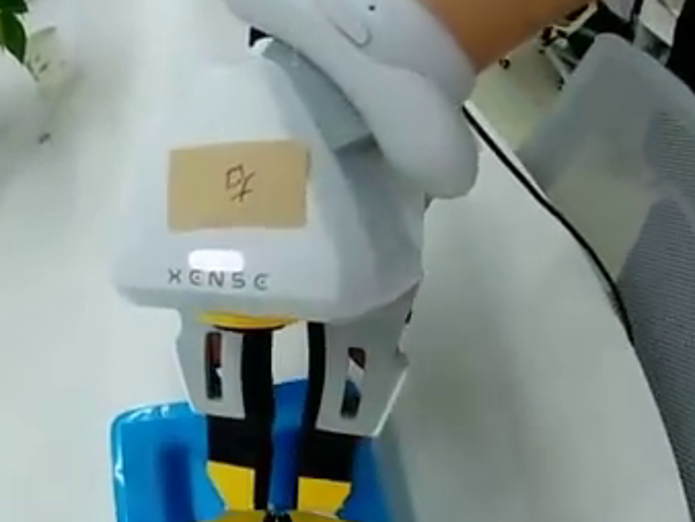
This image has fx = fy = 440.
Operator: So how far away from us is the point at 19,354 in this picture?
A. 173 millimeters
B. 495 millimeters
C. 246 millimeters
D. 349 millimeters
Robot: C
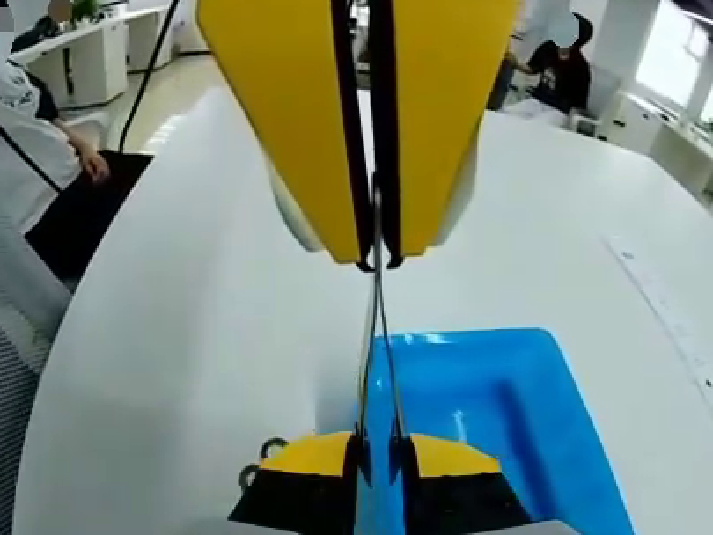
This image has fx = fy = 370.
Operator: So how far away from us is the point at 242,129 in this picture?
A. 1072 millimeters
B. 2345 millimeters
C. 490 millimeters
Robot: C
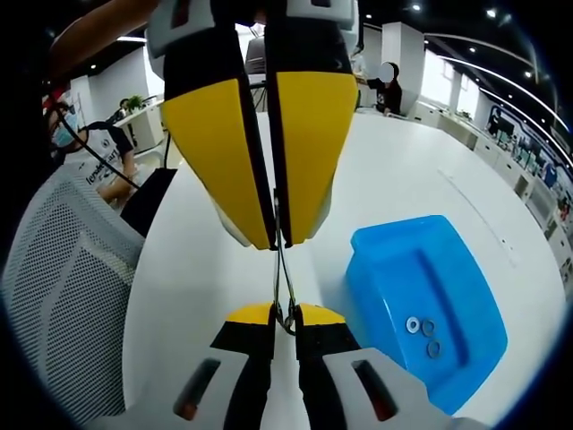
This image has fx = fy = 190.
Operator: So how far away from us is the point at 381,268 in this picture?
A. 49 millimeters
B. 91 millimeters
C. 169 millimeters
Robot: C
